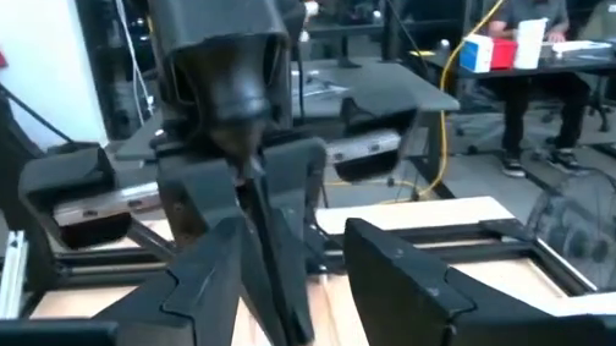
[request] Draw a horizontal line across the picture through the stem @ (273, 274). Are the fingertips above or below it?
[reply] above
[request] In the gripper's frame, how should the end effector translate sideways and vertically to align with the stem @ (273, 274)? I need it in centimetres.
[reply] left 0.6 centimetres / down 3.7 centimetres
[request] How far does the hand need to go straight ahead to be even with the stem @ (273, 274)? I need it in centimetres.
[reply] 3.2 centimetres
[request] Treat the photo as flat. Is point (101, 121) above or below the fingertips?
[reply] above
